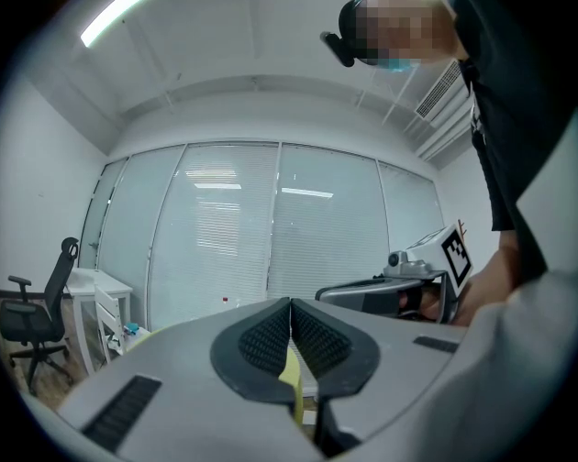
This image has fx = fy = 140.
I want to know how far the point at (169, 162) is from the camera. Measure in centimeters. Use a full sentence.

In this image, the depth of the point at (169, 162) is roughly 120 centimetres.

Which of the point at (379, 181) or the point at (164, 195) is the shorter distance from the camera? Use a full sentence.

Of the point at (164, 195) and the point at (379, 181), the one nearer the lens is the point at (164, 195).

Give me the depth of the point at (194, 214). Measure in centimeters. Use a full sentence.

The distance from the camera to the point at (194, 214) comes out to 111 centimetres.

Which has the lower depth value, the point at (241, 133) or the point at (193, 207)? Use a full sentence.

Of the point at (241, 133) and the point at (193, 207), the lower depth value goes to the point at (193, 207).

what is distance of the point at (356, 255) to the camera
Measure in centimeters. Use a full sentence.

Seen from the camera, the point at (356, 255) lies at a depth of 112 centimetres.

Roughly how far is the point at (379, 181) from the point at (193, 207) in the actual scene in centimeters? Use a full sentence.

The segment joining the point at (379, 181) and the point at (193, 207) has a length of 192 centimetres.

